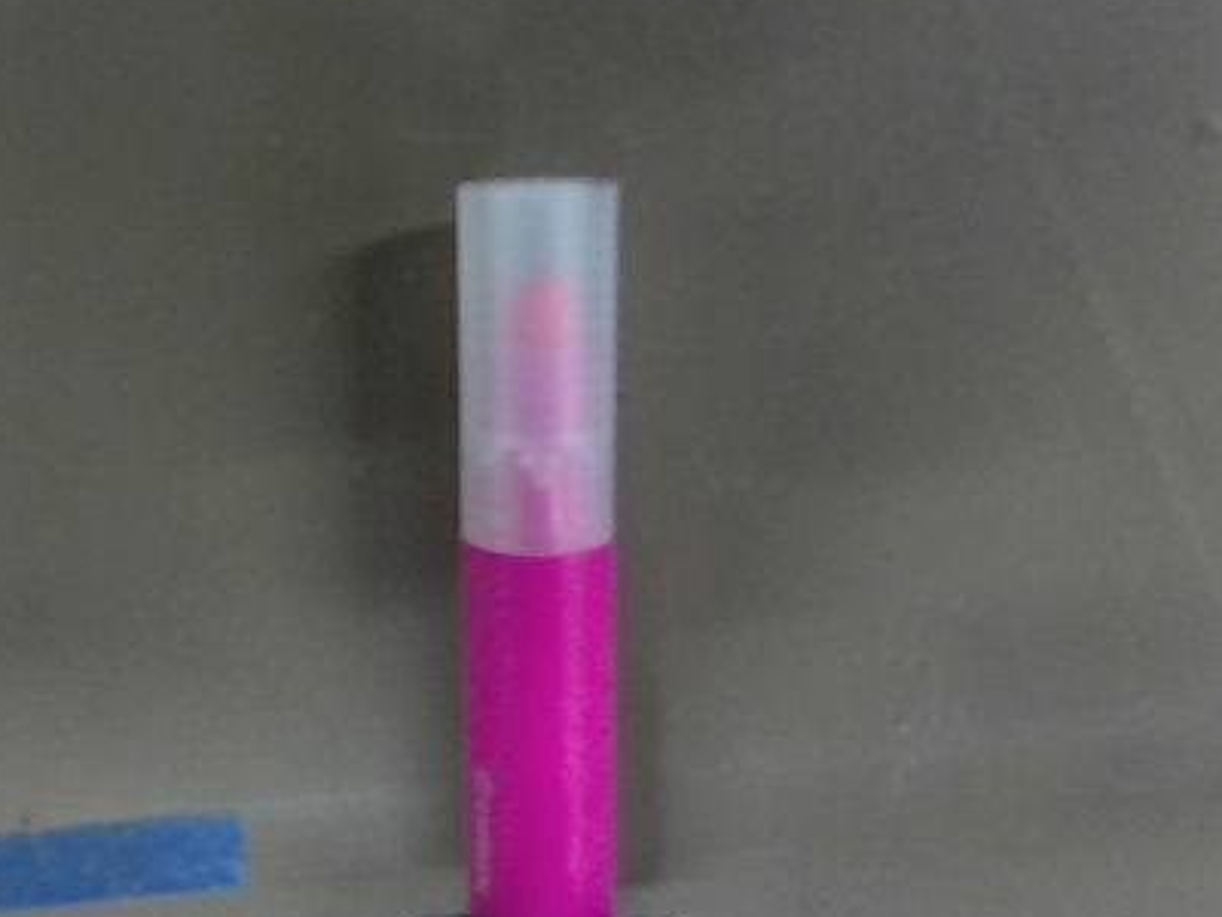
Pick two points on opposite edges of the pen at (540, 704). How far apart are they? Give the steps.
Actual size: about 1.5 cm
Endpoints: (465, 704), (612, 704)
Size in the image = 612 - 465 = 147 px
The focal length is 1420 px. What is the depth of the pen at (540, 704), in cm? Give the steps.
Depth = focal length * actual size / size in the image = 1420 * 1.5 / 147 = 14.5 cm
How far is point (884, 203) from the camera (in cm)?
15.0
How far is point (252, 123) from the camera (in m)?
0.151
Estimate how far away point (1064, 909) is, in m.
0.166
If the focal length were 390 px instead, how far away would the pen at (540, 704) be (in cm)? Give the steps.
Depth = focal length * actual size / size in the image = 390 * 1.5 / 147 = 4.0 cm
